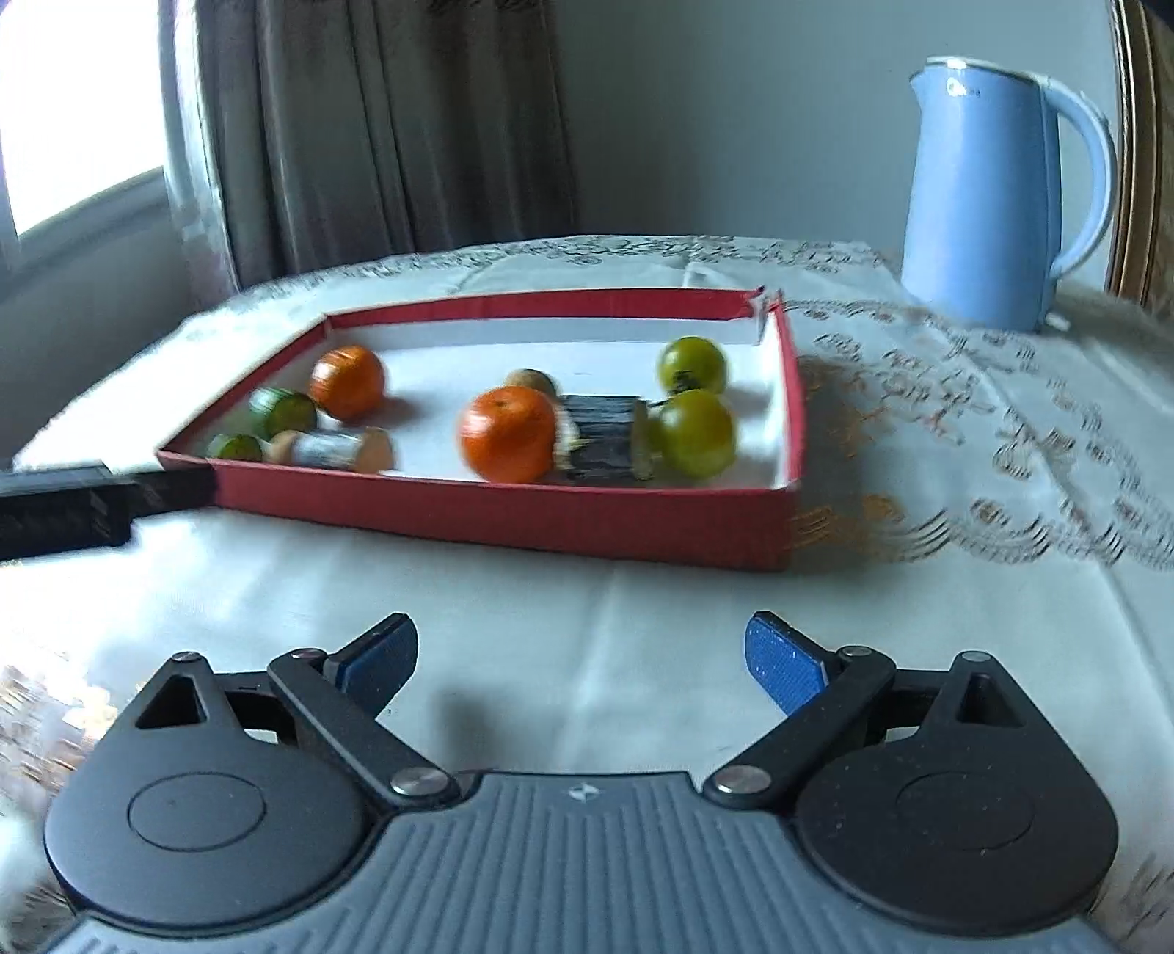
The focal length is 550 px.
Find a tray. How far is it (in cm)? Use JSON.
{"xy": [442, 352], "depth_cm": 35.3}
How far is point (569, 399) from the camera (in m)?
0.21
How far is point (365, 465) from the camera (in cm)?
21.0
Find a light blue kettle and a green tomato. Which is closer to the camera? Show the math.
Light blue kettle: at (984, 260), depth ~ 32.7 cm
Green tomato: at (690, 362), depth ~ 24.8 cm
Depths: 24.8 < 32.7
Answer: green tomato
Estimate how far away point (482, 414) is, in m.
0.22
